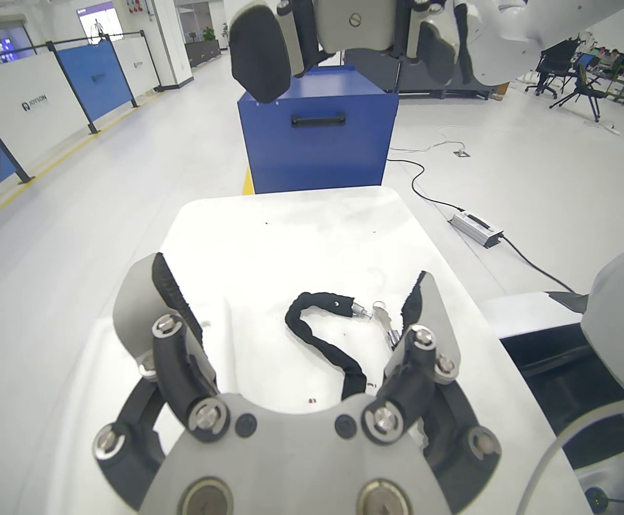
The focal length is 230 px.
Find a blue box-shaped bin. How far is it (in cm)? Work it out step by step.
Position in the image: (325, 133)
Endpoints: (244, 133), (393, 122)
Size in pixels = √((393 − 244)² + (133 − 122)²) = 149 px
Physical size ≈ 39.8 cm
Depth = focal length × physical size ÷ size in pixels = 230 × 39.8 ÷ 149 = 61.4 cm
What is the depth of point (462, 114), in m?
2.97
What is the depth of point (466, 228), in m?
1.38
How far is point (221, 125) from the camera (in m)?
2.97
